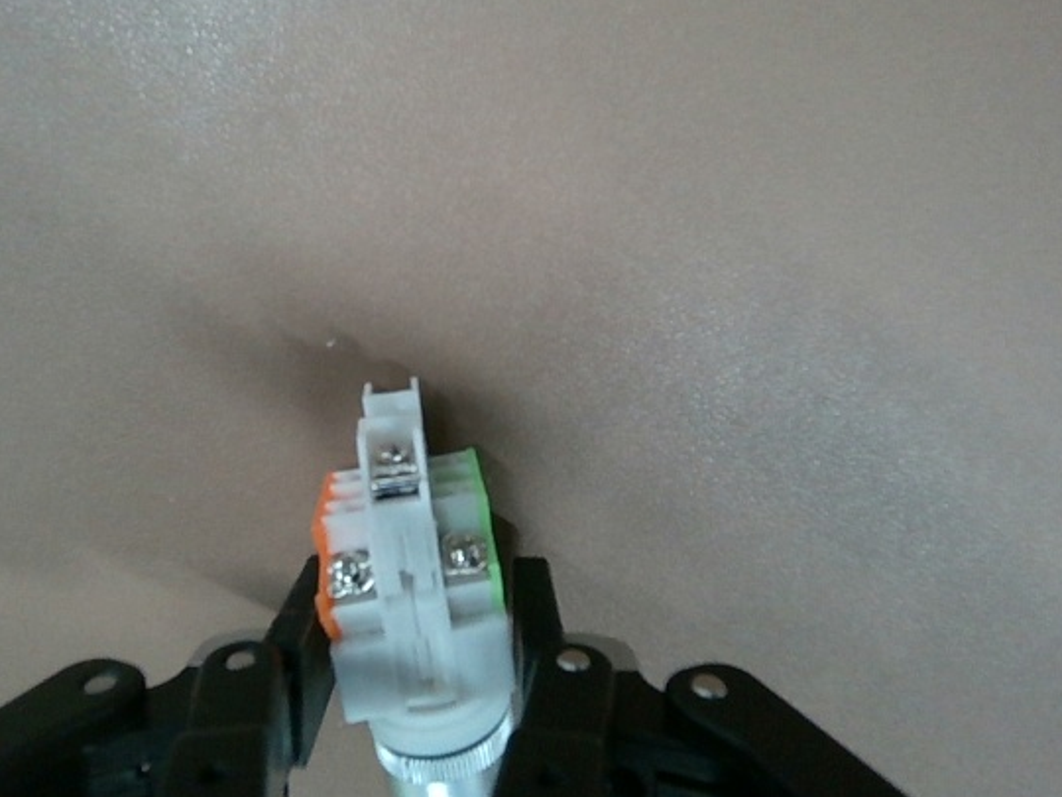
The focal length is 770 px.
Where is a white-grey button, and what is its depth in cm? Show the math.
Position in the image: (410, 550)
Opposite edges: (318, 603), (501, 565)
Size in pixels = √((501 − 318)² + (603 − 565)²) = 187 px
True size ≈ 3.1 cm
Depth = focal length × true size ÷ size in pixels = 770 × 3.1 ÷ 187 = 12.8 cm
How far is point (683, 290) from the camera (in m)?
0.154
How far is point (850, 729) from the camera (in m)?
0.179
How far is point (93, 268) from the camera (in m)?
0.146
